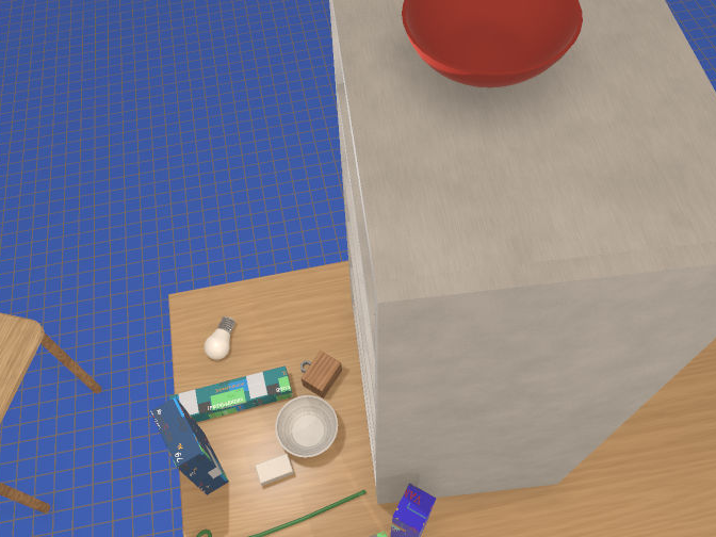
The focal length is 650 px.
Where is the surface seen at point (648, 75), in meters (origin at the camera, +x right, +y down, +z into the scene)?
(0.223, -0.149, 0.514)

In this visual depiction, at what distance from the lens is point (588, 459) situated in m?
1.025

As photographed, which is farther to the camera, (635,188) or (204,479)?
(204,479)

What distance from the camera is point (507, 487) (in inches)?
38.93

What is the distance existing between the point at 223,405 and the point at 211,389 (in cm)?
3.5

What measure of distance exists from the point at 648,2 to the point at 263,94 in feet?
7.656

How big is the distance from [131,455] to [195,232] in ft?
2.712

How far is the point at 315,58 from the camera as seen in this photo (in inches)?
111.82

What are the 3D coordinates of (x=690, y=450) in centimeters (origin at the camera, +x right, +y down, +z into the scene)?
(51.1, 28.0, 102.9)

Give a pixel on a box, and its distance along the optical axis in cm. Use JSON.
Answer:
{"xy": [189, 446], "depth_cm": 86.5}

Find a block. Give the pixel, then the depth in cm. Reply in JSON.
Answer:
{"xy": [321, 374], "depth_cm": 106.4}

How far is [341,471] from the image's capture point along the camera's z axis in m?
1.022

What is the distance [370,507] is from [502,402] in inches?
17.83

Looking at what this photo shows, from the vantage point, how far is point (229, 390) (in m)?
1.056

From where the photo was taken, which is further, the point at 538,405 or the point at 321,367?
the point at 321,367

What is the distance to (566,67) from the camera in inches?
20.51

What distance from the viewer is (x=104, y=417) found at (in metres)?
2.043

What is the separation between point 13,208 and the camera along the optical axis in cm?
247.3
